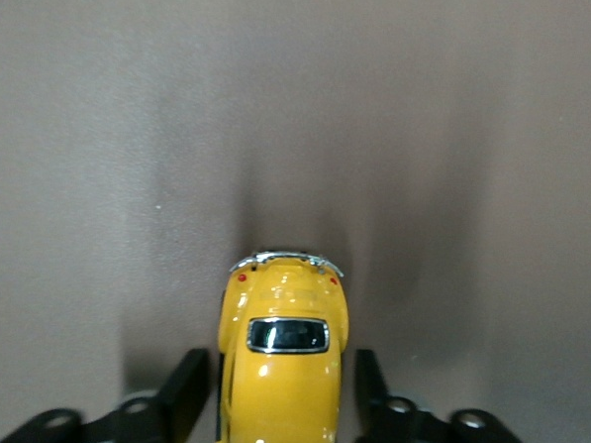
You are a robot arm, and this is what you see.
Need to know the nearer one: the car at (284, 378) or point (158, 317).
Pretty sure it's the car at (284, 378).
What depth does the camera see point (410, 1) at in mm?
The depth is 146 millimetres.
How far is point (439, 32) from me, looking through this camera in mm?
About 148 millimetres.
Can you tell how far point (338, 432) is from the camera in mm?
Maybe 162 millimetres.
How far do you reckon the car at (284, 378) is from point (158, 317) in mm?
roughly 61 millimetres
